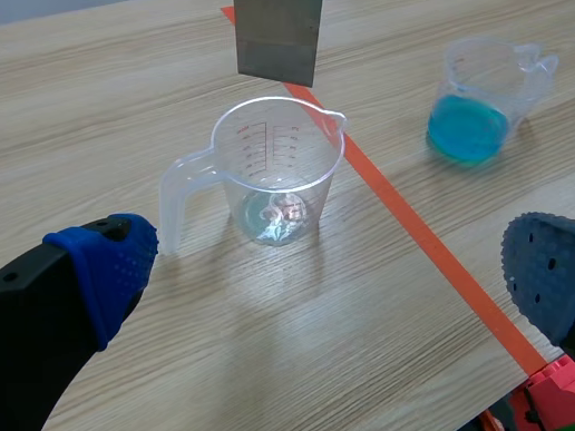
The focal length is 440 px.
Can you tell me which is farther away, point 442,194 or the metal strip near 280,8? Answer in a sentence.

Of point 442,194 and the metal strip near 280,8, the more remote from the camera is point 442,194.

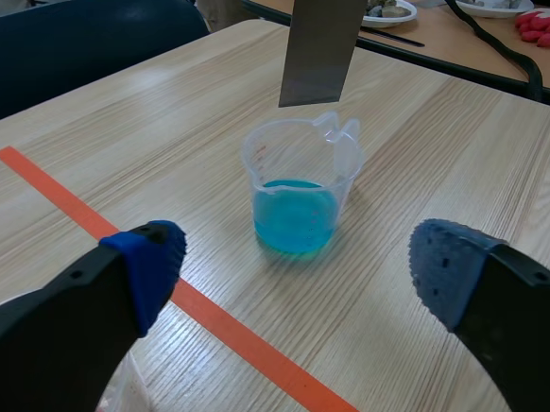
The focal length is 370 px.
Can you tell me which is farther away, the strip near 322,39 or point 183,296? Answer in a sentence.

Of the strip near 322,39 and point 183,296, the more remote from the camera is point 183,296.

